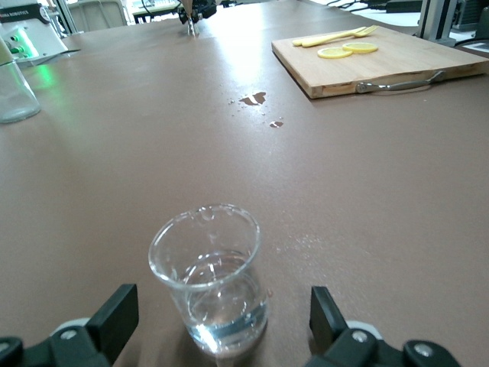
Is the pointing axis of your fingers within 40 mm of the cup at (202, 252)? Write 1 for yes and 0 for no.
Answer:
1
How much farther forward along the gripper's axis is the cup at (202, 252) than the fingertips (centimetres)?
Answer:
0.9 cm or so.
